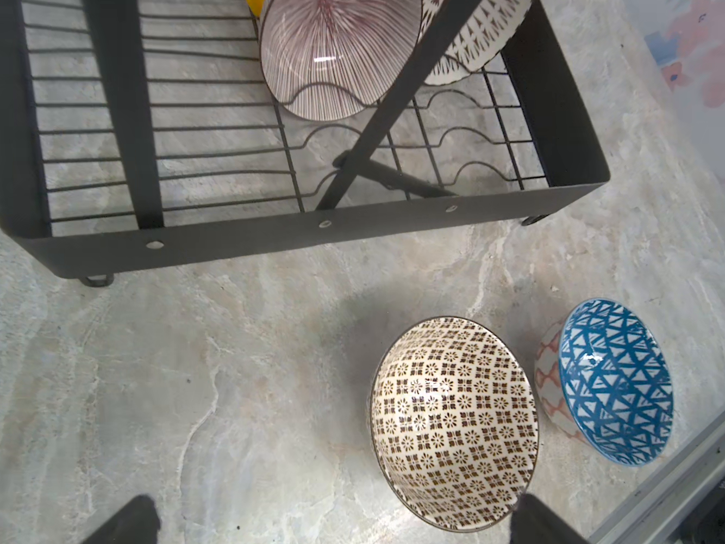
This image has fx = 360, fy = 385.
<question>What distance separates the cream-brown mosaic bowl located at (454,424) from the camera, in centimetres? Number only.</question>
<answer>27.3</answer>
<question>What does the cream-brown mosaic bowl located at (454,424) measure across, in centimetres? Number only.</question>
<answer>11.0</answer>
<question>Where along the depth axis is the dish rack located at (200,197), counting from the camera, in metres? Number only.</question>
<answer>0.262</answer>
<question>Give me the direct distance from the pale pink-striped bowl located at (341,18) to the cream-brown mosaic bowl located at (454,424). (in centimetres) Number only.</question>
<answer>29.9</answer>
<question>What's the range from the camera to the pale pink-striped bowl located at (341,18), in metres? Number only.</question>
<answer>0.277</answer>
